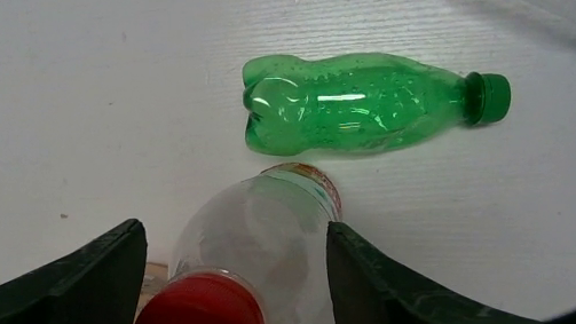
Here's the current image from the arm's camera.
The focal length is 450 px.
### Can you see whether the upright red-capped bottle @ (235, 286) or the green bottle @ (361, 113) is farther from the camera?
The green bottle.

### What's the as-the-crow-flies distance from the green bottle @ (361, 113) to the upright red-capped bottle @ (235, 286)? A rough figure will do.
173 mm.

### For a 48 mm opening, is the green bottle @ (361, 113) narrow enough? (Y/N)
N.

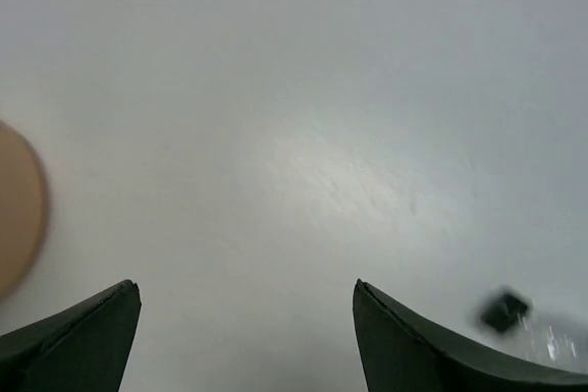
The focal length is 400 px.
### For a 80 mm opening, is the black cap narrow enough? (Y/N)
Y.

